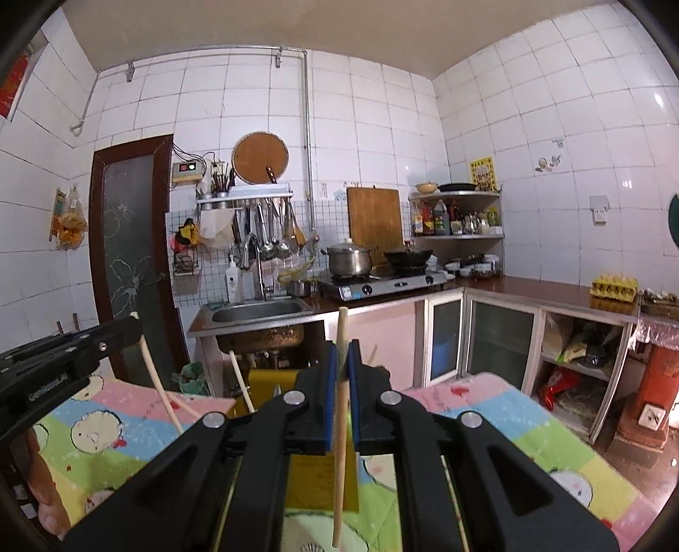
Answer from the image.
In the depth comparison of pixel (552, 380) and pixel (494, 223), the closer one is pixel (552, 380).
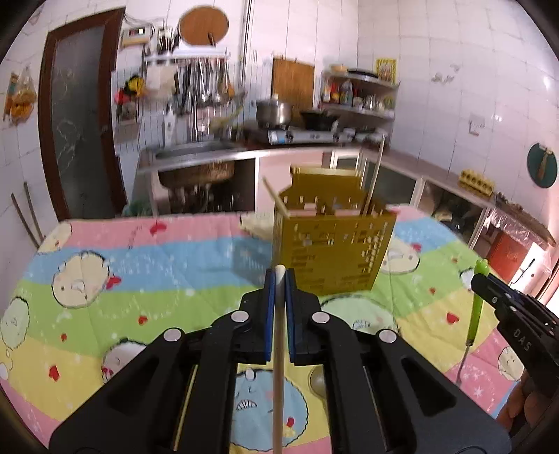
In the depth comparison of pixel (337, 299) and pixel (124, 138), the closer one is pixel (337, 299).
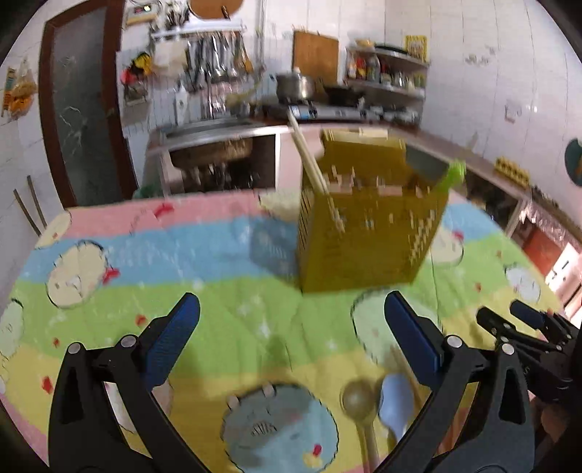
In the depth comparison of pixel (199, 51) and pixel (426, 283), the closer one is pixel (426, 283).
